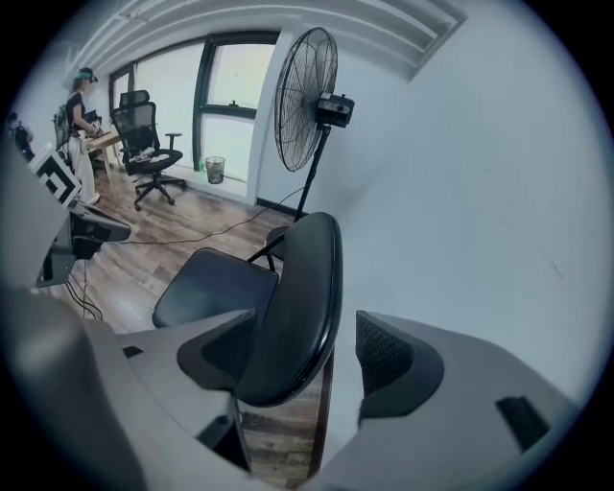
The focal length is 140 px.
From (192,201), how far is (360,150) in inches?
68.25

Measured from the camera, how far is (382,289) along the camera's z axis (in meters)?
0.533

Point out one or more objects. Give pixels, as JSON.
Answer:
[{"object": "person", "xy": [82, 126]}, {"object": "backrest", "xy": [301, 308]}]

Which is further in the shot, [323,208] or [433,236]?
[323,208]

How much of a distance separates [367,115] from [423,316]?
1.304 m

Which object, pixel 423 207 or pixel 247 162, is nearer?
pixel 423 207

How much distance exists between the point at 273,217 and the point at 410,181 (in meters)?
1.246

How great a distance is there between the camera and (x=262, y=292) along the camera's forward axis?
21.10 inches

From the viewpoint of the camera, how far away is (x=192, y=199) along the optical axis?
1.334 metres

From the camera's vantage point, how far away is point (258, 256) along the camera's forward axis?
23.57 inches

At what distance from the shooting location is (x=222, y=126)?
1228 mm

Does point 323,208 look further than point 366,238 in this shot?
Yes

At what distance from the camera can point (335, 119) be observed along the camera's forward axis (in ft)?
1.934

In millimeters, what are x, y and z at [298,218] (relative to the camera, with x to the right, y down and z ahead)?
(-53, -193, 1094)

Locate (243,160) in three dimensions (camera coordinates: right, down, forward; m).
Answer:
(-0.728, -0.967, 1.484)

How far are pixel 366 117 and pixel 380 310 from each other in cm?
128.6

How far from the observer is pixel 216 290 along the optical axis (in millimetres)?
472

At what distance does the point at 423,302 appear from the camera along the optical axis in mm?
329
